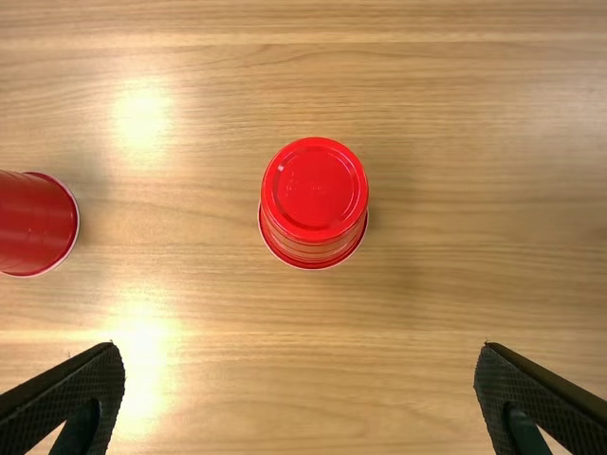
Camera-to-point (159, 204) range? (Unit: centimetres) -> 33.1 cm.
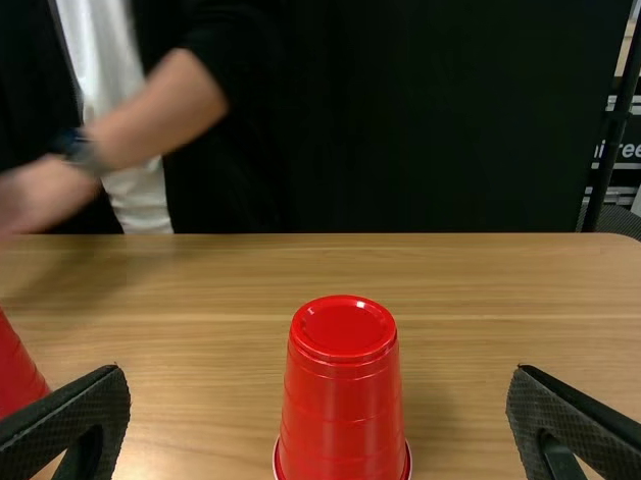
Camera-to-point (541, 151) range? (Unit: centimetres) -> 84.5 cm.
